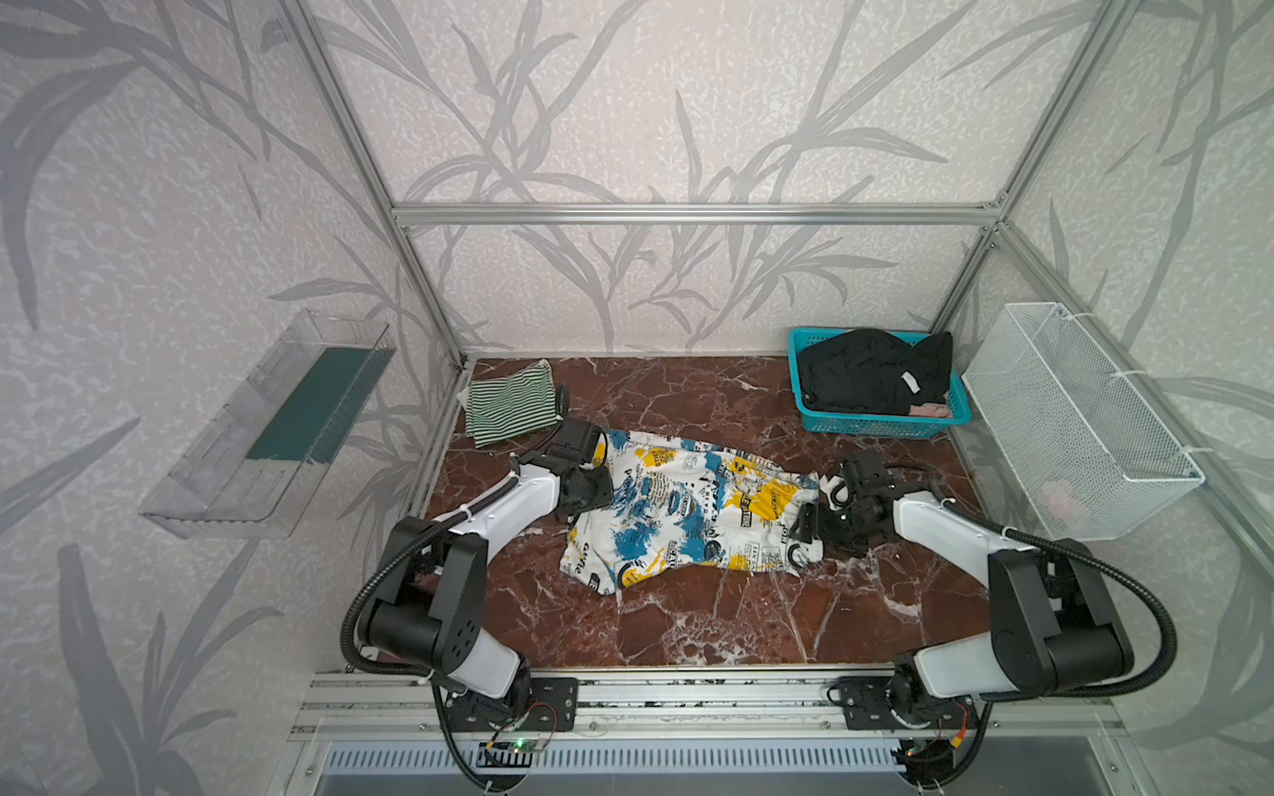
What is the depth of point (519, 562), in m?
0.906
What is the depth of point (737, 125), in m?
0.869
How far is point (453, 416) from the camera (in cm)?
114.2
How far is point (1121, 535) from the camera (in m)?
0.712
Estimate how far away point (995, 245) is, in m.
0.989
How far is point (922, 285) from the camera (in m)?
1.134
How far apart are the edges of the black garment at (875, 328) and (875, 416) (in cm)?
23.7
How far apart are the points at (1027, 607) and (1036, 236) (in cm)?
76.7
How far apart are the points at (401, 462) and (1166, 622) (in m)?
1.174
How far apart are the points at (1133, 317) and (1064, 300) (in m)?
0.103
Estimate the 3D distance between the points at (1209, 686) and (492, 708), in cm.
94.3
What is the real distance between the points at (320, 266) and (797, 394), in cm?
89.7
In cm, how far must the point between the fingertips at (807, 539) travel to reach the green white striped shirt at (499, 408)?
71.2
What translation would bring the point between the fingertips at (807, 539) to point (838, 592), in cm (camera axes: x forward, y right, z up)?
-4.2, 4.2, -8.1
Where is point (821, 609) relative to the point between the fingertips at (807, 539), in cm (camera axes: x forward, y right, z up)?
-5.9, 0.7, -10.6
